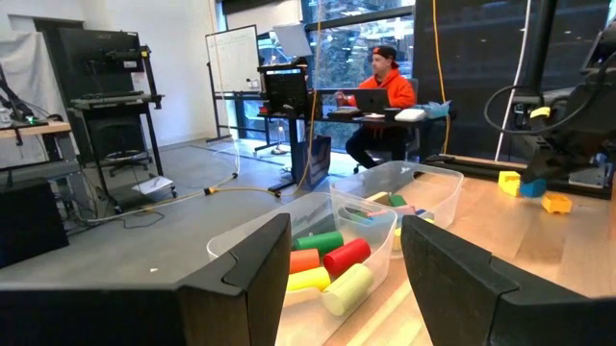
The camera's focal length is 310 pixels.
Q: how far to the orange cylinder at column 304, row 258 from the fingertips
In cm, please. Just the number.
A: 28.1
Q: Say the depth of the green cylinder at column 325, row 241. In cm, please. Just the number.
A: 41.1
Q: How far above or below the gripper's pointing line does the green cylinder at column 325, row 241 sit in the in-hand camera? In cm, please. Just the number. Count down as positive.
A: 16.6
